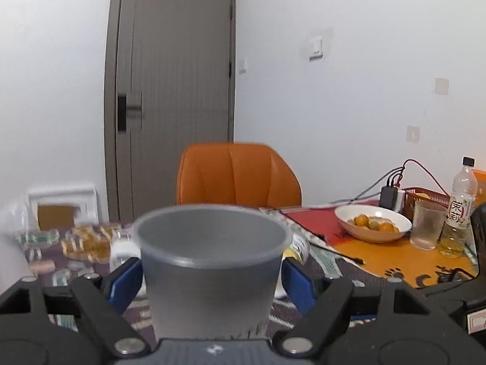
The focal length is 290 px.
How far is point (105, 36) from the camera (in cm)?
148.6
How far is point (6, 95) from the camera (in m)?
1.324
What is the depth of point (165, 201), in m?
1.905
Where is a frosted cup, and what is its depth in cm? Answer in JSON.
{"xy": [216, 287], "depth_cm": 11.2}
